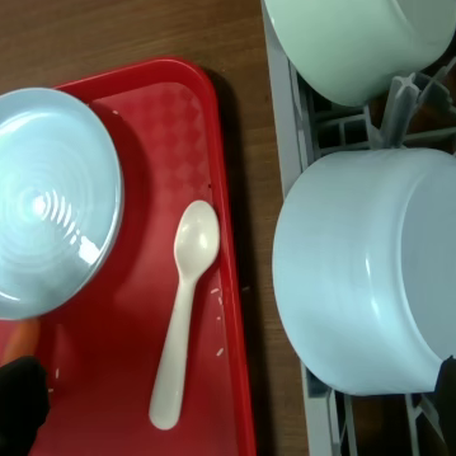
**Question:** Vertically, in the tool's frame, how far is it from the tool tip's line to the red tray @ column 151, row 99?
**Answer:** A correction of 2.7 cm up.

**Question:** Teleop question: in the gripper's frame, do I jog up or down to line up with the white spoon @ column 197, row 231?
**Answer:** The gripper should go down.

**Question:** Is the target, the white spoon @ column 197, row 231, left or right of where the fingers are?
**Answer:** Left, no doubt.

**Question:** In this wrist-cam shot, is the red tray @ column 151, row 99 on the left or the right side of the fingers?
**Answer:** Left, no doubt.

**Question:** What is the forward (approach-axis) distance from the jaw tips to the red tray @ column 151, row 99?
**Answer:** Around 26.8 cm to go.

